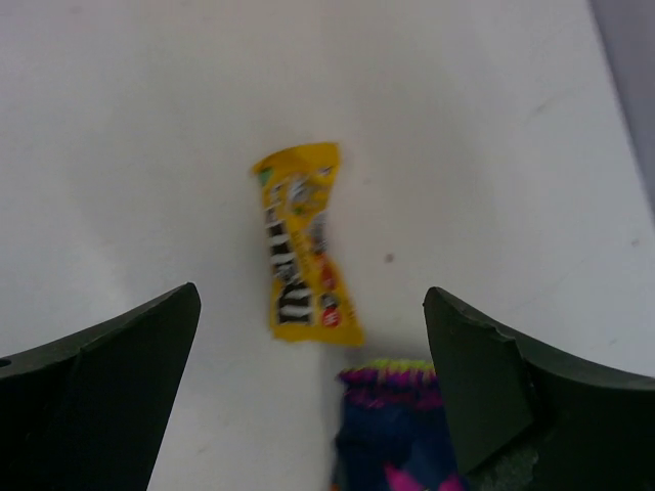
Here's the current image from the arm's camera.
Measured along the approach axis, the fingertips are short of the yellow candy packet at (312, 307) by 4.7 cm.
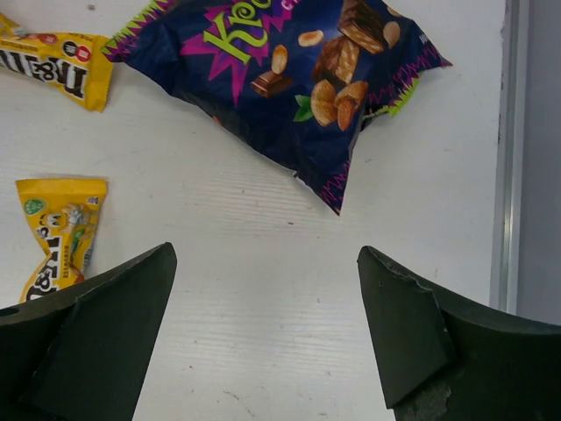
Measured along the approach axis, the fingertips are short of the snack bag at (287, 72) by 15.4 cm.
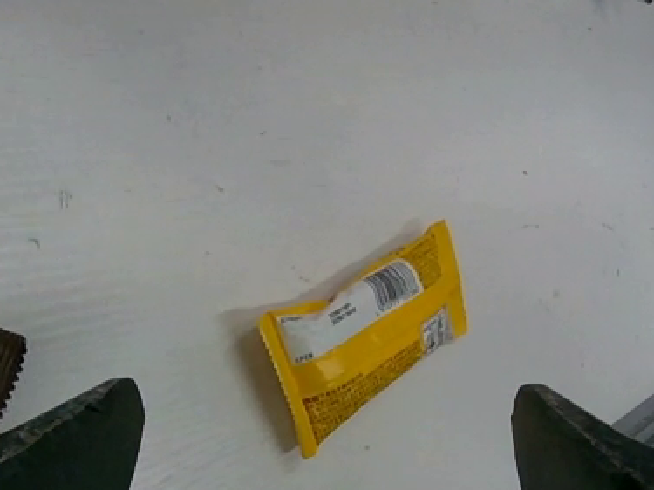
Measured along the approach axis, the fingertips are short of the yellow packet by 9.7 cm.
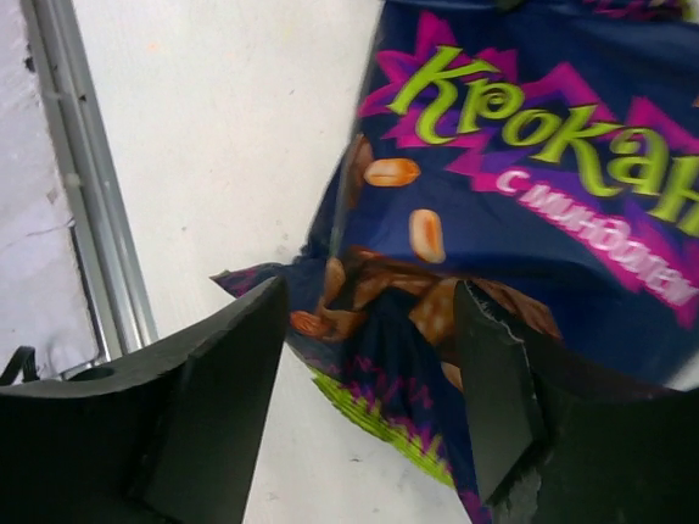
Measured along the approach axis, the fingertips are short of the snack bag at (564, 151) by 3.2 cm.
